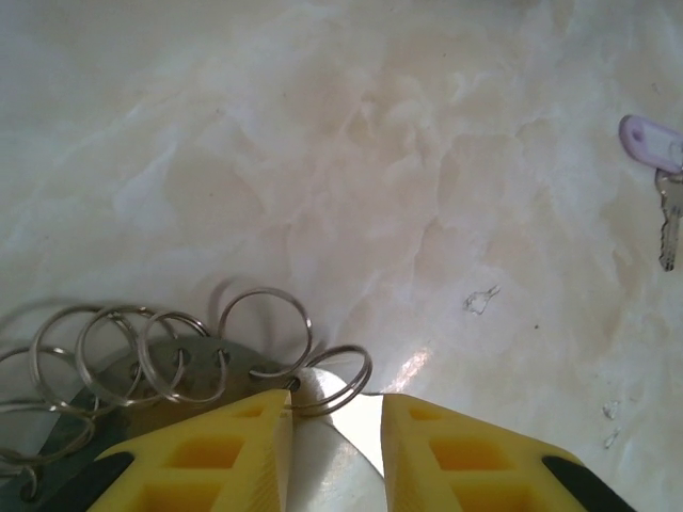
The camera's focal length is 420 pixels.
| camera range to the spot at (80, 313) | 3.6 inches |
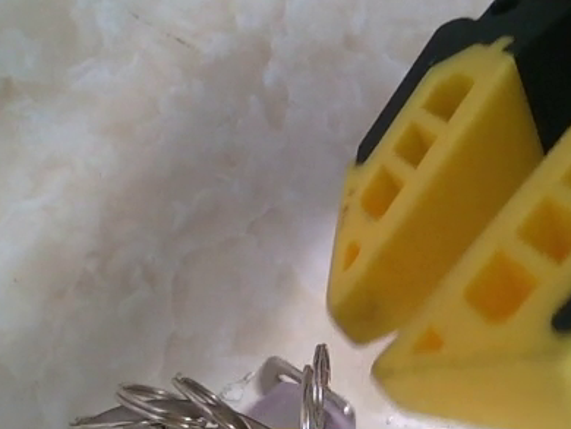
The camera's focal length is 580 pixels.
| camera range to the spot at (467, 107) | 4.4 inches |
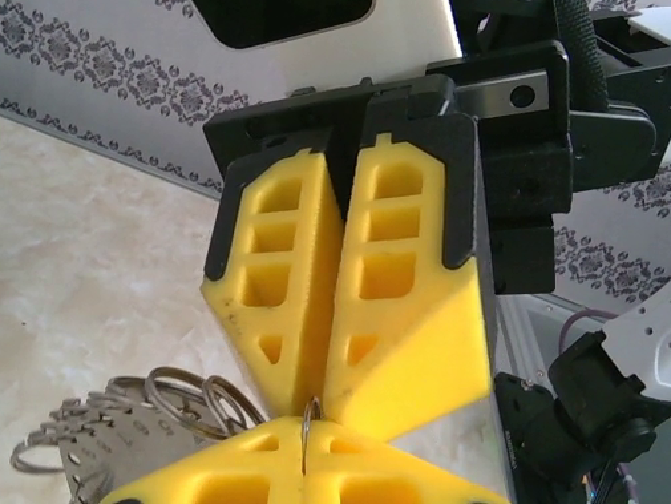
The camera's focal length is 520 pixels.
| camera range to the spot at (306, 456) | 3.0 inches |
